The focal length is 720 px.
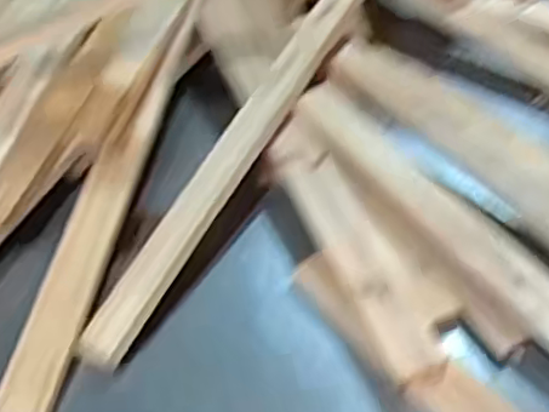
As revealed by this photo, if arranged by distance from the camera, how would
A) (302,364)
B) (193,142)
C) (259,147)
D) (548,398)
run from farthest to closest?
(193,142) > (259,147) > (302,364) > (548,398)

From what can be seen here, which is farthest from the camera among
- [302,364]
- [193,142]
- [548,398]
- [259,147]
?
[193,142]

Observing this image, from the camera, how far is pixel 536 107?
712mm

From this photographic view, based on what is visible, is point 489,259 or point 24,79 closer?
point 489,259

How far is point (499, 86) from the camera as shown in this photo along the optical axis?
744mm

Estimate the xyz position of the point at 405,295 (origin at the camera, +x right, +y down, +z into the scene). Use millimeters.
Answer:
(100, 68, 551)

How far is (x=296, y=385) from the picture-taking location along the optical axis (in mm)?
534

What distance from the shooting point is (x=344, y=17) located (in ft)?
2.308

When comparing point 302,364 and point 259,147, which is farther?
point 259,147

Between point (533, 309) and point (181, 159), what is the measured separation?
0.414 meters

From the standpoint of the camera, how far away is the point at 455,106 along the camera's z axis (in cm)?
66.5

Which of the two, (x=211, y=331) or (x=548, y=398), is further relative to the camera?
(x=211, y=331)

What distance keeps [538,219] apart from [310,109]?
8.67 inches

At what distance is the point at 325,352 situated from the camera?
559 millimetres

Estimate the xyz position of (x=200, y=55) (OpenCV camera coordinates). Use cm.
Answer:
(-7.7, -15.8, 76.2)

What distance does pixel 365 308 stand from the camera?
0.549m

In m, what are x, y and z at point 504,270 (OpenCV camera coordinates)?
(0.175, 0.049, 0.545)

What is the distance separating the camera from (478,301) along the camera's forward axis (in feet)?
1.794

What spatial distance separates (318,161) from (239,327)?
0.546 feet

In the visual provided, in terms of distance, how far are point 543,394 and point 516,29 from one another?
438 mm

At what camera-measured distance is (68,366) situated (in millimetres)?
541

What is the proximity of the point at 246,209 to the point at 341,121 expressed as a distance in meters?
0.118

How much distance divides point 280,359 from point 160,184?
0.295 meters
